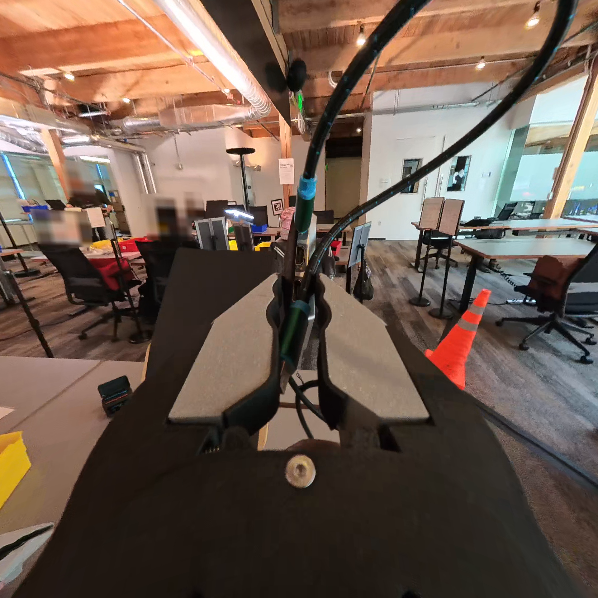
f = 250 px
pixel (117,261) depth = 7.7 ft
pixel (503,39) range from camera = 12.2 ft
distance pixel (199,23) to pixel (331,430) = 10.7 ft
range to pixel (297,330) = 0.4 ft
Euclidean pixel (503,39)–pixel (117,261) = 19.8 ft
